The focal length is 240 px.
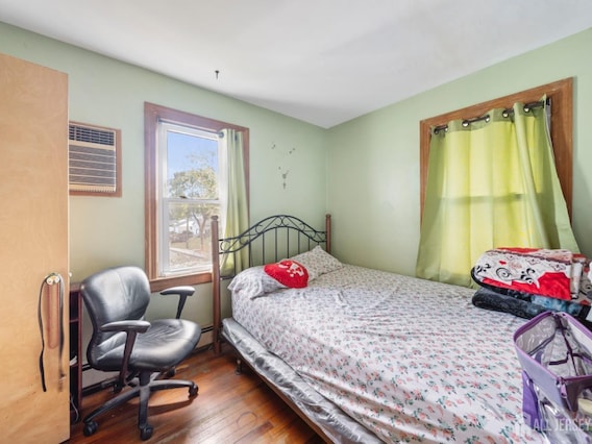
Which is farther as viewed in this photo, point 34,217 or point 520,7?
point 520,7

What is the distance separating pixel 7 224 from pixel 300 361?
1722mm

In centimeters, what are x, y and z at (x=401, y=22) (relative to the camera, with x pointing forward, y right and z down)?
(158, 69, -130)

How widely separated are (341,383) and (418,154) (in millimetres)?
2279

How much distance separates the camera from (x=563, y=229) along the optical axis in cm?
173

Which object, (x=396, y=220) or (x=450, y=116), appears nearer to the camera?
(x=450, y=116)

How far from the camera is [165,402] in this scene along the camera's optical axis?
5.44 ft

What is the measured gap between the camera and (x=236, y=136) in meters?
2.51

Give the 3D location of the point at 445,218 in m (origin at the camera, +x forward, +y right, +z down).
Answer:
(2.34, 1.43, -0.04)

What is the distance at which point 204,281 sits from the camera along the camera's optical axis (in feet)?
7.73

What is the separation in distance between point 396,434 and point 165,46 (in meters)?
2.66

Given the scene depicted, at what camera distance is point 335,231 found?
3406 millimetres

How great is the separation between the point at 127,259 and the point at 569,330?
262cm

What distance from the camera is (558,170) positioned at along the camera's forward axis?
182 cm

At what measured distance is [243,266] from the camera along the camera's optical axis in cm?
256

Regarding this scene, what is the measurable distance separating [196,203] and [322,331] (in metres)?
1.72

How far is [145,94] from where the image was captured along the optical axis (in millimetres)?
2051

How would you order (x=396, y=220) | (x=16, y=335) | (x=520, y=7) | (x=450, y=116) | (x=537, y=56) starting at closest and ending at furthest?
(x=16, y=335)
(x=520, y=7)
(x=537, y=56)
(x=450, y=116)
(x=396, y=220)

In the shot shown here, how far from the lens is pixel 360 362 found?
114 centimetres

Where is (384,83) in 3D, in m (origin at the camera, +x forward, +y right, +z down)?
(2.32, 0.84, -1.32)

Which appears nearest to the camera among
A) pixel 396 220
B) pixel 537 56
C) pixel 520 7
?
pixel 520 7

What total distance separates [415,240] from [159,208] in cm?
256
